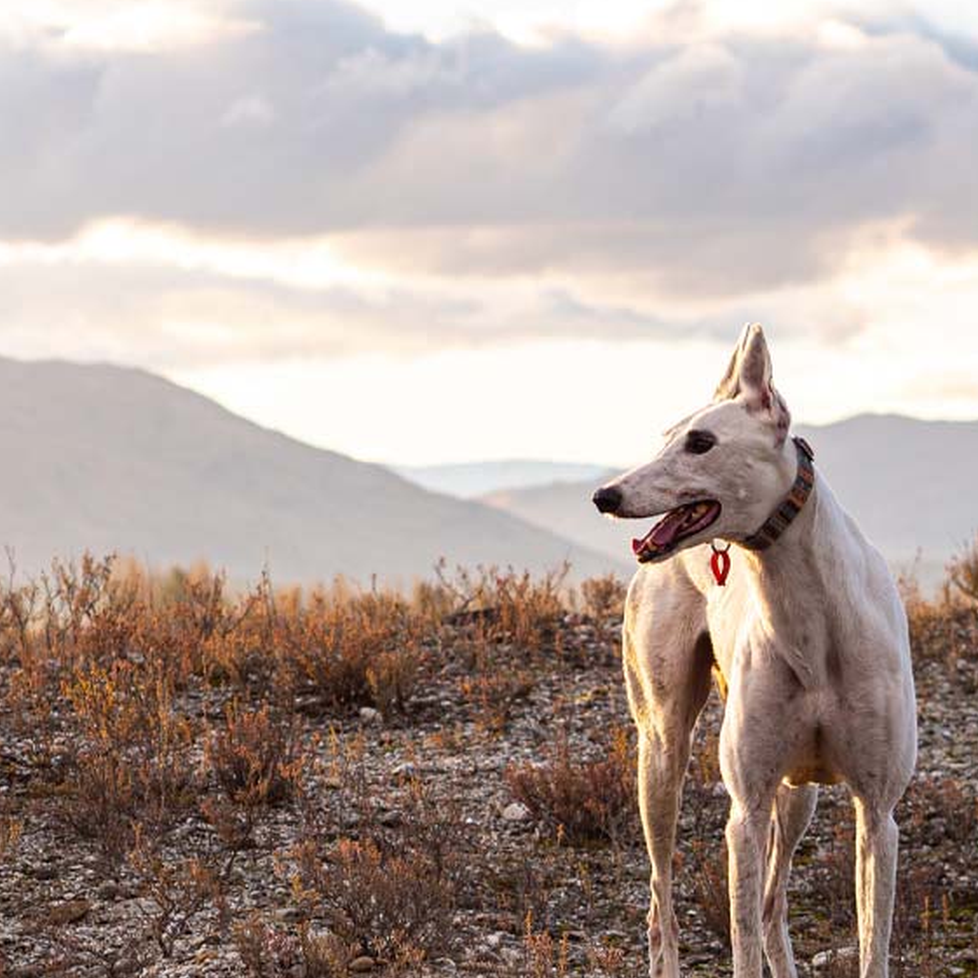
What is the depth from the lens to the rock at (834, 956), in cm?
678.9
